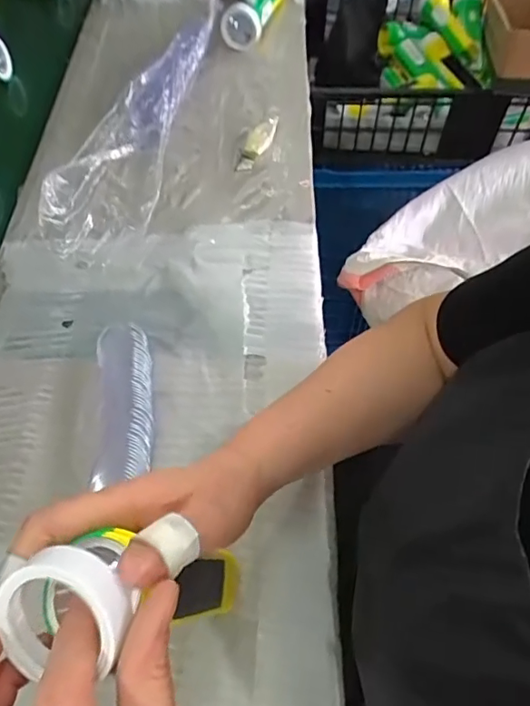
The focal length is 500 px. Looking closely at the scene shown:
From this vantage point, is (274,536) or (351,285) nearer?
(274,536)

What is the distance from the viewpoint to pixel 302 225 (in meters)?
0.542

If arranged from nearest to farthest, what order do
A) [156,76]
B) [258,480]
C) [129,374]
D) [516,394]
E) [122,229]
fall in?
[516,394] < [258,480] < [129,374] < [122,229] < [156,76]

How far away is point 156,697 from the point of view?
18.2 centimetres

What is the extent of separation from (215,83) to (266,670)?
64.8 cm

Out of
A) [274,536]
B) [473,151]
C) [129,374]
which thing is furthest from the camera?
[473,151]

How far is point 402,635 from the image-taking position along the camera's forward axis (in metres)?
0.229

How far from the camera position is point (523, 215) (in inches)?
24.96

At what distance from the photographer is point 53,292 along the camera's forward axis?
50.1cm

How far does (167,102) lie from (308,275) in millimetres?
291

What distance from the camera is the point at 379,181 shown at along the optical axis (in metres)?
0.899

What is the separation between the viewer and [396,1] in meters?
1.205

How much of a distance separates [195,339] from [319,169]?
1.730 ft

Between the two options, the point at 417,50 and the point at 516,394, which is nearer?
the point at 516,394

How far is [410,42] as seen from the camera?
0.959 metres

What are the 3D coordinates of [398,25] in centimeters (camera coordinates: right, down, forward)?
(25.4, -62.2, 96.8)

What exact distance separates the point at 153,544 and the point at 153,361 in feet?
0.844

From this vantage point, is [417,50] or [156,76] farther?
[417,50]

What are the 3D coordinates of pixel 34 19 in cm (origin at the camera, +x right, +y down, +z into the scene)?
(-40.1, -58.0, 87.3)

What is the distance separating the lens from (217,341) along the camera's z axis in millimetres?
463

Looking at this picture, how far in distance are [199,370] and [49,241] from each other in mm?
220

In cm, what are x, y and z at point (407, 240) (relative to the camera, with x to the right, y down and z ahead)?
(18.0, -14.1, 63.9)

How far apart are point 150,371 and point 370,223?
659mm
